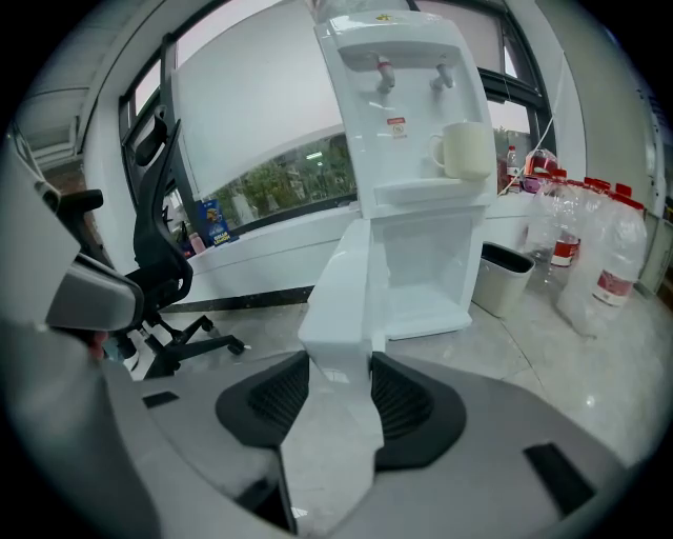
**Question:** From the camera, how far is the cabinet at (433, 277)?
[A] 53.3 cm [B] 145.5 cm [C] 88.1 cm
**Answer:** A

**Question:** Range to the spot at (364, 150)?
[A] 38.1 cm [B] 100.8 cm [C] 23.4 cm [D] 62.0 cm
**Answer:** C

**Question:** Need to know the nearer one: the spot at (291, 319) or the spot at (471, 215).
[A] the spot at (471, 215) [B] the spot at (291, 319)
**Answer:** A

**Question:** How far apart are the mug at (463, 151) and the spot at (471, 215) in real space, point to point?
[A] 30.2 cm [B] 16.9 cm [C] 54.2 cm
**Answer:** B

